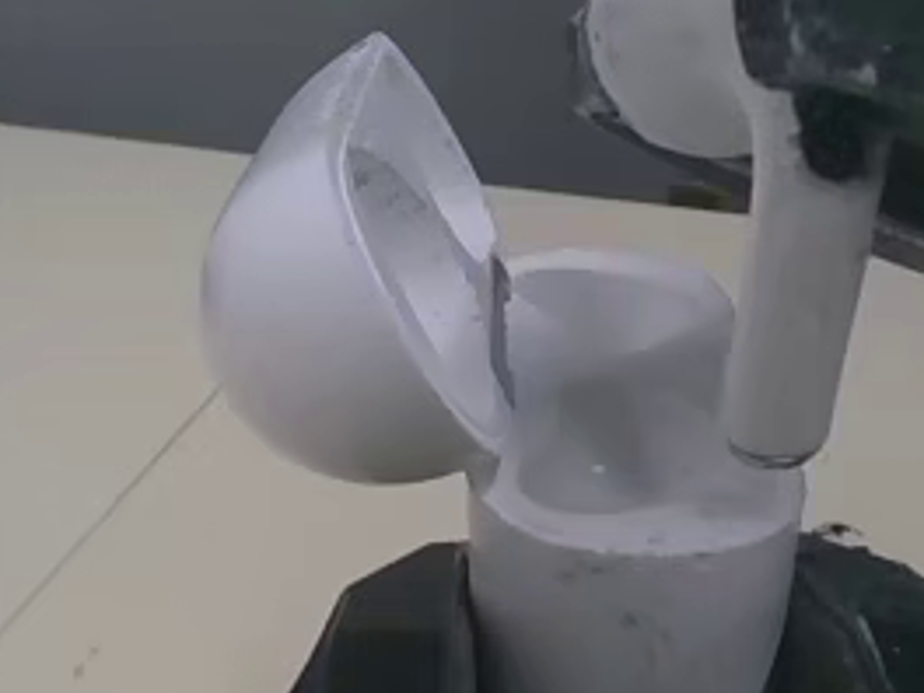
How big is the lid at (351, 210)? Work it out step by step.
Physical size ~ 2.7 cm
Edge pixels: (346, 55), (360, 481)
Size in pixels = sqrt((360 - 346)**2 + (481 - 55)**2) = 426 px
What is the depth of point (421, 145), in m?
0.09
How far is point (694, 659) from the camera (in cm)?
7.8
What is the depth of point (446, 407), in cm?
7.6
